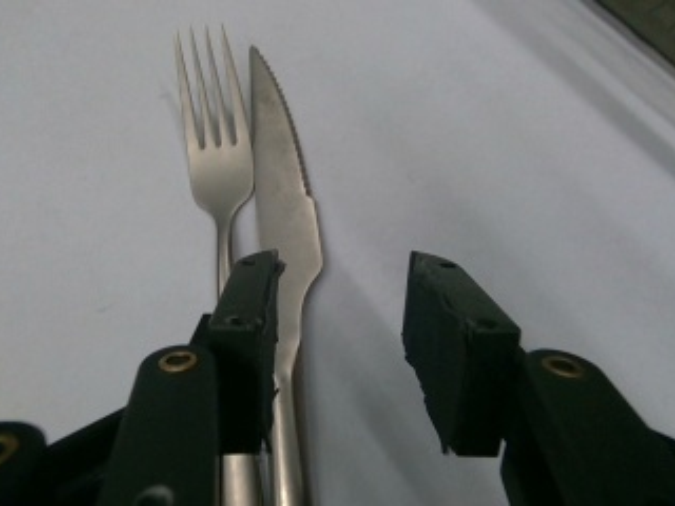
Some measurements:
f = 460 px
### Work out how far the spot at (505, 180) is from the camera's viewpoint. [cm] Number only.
16.2

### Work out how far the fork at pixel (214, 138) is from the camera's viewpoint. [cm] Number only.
16.6

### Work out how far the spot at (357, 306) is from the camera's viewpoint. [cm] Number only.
14.7

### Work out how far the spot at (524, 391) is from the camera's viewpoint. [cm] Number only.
6.7

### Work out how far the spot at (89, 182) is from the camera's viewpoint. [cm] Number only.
16.1

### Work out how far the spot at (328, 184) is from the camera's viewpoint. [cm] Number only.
16.1

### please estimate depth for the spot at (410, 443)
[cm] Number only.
13.5

